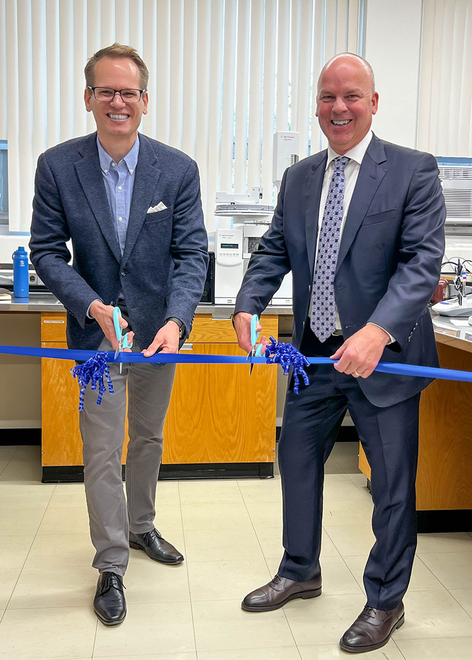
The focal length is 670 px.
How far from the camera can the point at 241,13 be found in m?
4.10

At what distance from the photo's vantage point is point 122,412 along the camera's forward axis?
7.23ft

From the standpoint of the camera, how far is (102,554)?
7.26 feet

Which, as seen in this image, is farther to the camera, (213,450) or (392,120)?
(392,120)

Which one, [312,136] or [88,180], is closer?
[88,180]

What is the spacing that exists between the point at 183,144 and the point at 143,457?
230 centimetres

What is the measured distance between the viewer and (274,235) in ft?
7.20

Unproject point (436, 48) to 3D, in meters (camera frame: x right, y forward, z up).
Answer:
(1.27, 4.25, 1.77)

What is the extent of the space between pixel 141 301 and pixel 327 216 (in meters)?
0.66

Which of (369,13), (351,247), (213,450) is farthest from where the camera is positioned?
(369,13)

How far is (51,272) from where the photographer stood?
215cm

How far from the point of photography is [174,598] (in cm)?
227

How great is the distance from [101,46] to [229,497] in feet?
9.00

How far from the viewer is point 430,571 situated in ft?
8.22

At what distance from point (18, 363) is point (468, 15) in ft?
11.6

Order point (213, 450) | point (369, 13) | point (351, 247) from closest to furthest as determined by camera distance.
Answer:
point (351, 247), point (213, 450), point (369, 13)

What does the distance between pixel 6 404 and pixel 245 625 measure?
244cm

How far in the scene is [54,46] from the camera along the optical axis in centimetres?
399

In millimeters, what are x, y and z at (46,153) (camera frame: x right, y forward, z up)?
(-620, 2201, 576)

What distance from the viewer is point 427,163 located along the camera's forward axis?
1905 millimetres

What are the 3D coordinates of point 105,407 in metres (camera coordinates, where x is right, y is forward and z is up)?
(-0.41, 2.14, -0.25)

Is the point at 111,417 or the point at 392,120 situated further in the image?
the point at 392,120

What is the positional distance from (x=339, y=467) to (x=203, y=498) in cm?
88
